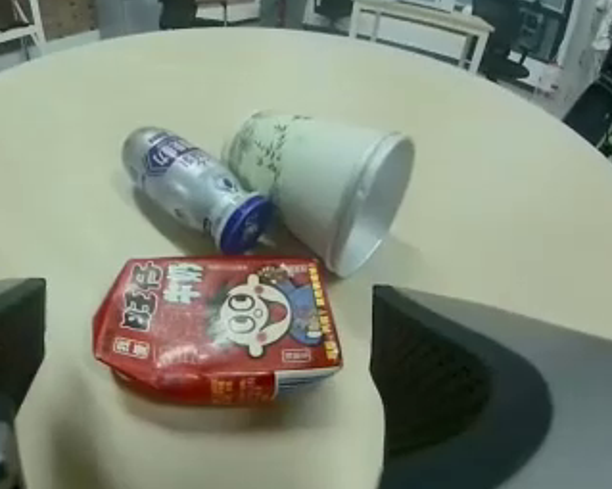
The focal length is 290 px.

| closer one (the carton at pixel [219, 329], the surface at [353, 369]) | the carton at pixel [219, 329] |
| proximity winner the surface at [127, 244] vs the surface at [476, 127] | the surface at [127, 244] |
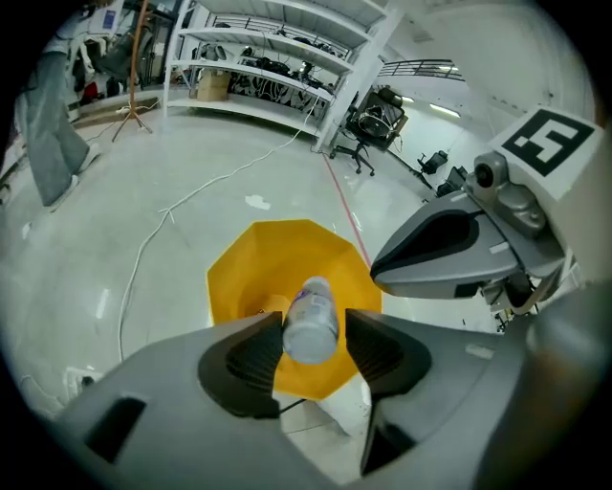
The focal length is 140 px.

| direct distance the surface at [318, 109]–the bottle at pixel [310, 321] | 97.0 in |
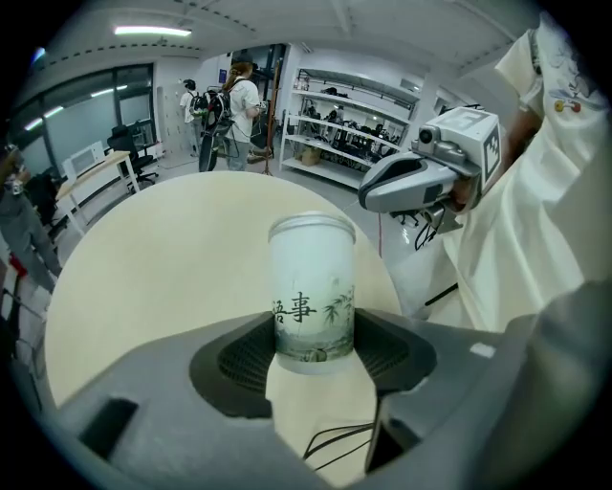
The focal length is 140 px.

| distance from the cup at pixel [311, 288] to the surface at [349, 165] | 122.4 in |
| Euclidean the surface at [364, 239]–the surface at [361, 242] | 0.8 in |
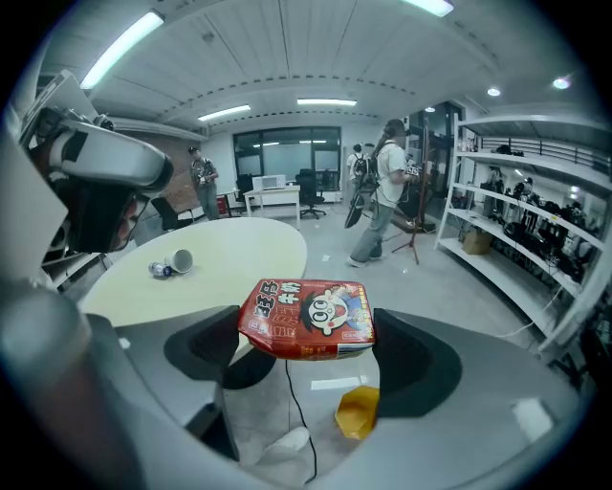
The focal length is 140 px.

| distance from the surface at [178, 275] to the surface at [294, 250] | 15.4 in |
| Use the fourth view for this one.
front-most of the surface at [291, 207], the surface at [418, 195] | the surface at [418, 195] |
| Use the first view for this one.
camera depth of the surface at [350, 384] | 5.4 in |
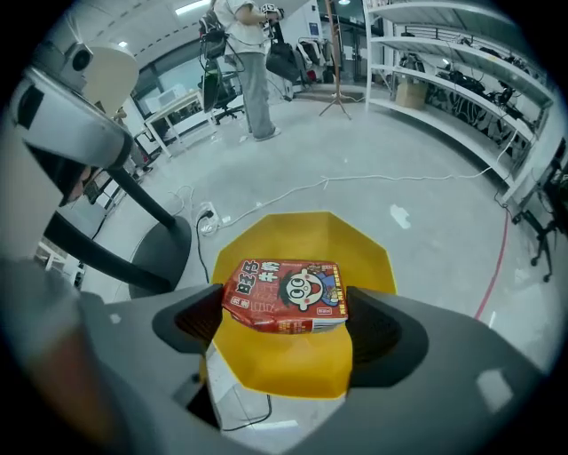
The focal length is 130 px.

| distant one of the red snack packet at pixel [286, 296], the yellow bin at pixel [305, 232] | the yellow bin |
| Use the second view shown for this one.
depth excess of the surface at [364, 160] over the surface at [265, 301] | 51.9 in |
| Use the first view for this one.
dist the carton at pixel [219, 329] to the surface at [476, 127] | 15.1 in |
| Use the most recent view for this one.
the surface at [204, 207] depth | 27.0 in |
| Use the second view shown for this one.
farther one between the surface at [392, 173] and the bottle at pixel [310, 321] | the surface at [392, 173] |
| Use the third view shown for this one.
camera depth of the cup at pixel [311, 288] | 2.9 in |
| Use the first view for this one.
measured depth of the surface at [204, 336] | 4.3 in |
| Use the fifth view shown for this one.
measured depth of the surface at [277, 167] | 30.7 in |
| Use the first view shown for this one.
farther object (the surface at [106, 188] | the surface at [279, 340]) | the surface at [106, 188] |
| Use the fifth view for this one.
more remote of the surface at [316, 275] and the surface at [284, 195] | the surface at [284, 195] |
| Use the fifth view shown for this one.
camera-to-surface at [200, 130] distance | 96.9 in |
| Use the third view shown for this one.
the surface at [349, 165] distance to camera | 104.1 in |
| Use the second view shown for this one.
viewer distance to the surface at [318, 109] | 63.2 in |
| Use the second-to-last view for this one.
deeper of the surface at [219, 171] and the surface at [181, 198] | the surface at [219, 171] |
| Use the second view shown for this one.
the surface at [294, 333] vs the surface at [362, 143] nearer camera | the surface at [294, 333] |
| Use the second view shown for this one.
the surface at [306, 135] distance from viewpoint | 69.9 in |
